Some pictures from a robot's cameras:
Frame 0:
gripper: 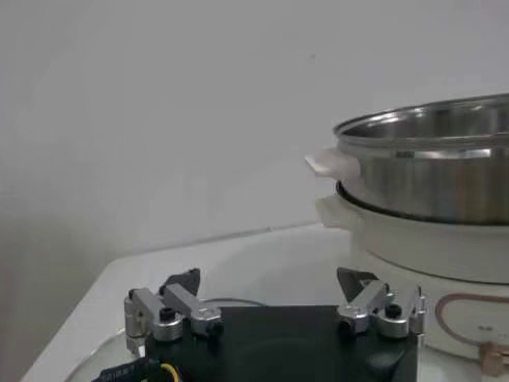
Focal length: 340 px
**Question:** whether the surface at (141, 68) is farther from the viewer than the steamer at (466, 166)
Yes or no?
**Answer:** Yes

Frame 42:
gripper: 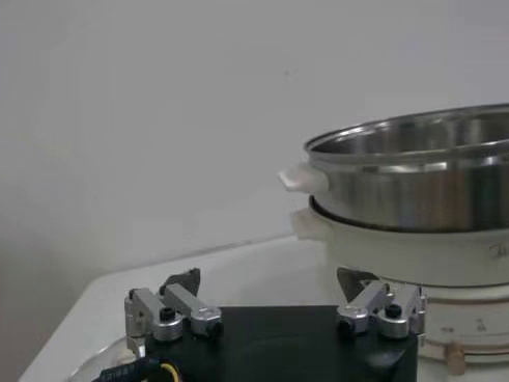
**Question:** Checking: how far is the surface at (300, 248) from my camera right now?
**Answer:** 654 mm

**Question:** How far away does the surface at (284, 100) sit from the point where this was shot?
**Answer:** 664 mm

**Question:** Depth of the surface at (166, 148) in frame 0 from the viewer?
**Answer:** 654 mm

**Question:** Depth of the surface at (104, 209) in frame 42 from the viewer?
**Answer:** 674 mm

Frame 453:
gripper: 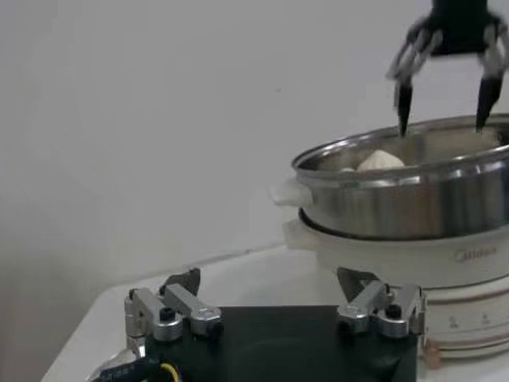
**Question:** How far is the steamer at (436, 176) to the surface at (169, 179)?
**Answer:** 526 mm

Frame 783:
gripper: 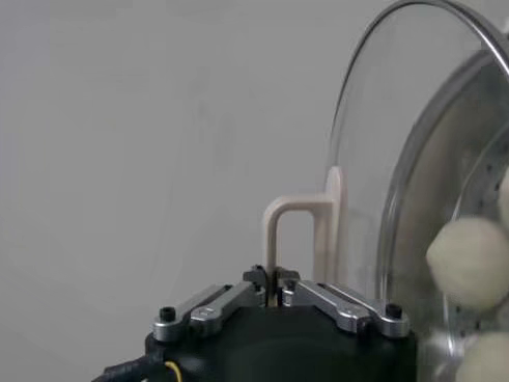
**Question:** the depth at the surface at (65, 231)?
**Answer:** 517 mm

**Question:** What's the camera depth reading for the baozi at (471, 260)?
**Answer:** 272 mm

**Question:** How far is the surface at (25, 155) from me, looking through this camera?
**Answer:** 515 mm

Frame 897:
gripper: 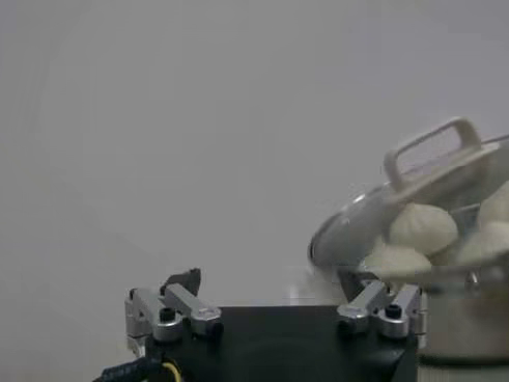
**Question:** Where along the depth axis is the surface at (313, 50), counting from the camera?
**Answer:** 601 mm

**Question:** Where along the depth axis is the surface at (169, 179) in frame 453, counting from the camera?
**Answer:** 706 mm

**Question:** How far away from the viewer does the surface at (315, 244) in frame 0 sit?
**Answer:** 613 mm

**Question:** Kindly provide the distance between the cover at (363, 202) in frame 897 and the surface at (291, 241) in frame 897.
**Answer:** 215 mm

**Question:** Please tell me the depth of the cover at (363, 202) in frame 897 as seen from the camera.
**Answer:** 426 mm

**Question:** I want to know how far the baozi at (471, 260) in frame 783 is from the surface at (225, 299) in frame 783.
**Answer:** 213 mm

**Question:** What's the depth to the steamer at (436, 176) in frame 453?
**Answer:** 304 mm

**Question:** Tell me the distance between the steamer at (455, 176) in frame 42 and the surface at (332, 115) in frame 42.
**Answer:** 429 mm

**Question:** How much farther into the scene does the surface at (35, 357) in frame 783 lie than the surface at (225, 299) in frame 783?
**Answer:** 349 mm

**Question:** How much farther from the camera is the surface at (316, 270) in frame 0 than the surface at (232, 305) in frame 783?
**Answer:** 359 mm

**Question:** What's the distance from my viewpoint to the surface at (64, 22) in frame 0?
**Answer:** 583 mm

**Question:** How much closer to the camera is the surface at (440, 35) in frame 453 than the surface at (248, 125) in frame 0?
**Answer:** 303 mm

